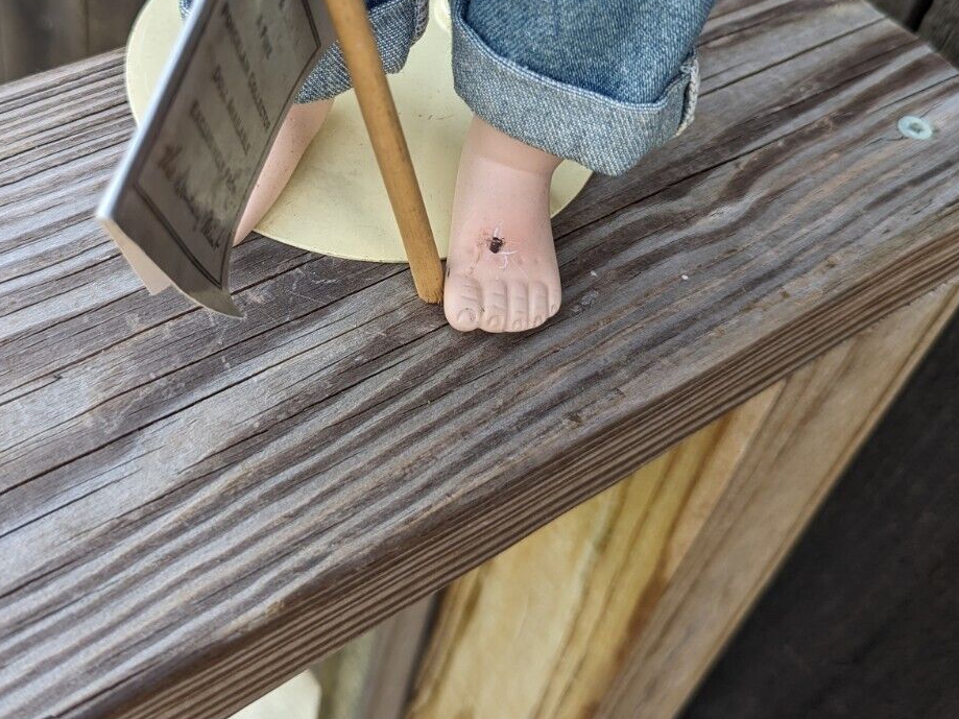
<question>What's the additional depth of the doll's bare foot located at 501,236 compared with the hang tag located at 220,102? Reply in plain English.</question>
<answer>By about 2.9 in.</answer>
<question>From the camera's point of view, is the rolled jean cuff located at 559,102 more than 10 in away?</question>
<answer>yes</answer>
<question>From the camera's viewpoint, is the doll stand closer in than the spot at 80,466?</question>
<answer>no</answer>
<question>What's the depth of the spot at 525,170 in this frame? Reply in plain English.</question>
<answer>Looks like 15.4 in.</answer>
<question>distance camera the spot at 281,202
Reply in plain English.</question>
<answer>It's 15.5 in away.</answer>
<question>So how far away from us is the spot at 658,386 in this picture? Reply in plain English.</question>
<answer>The camera is 14.4 in from the spot at 658,386.</answer>
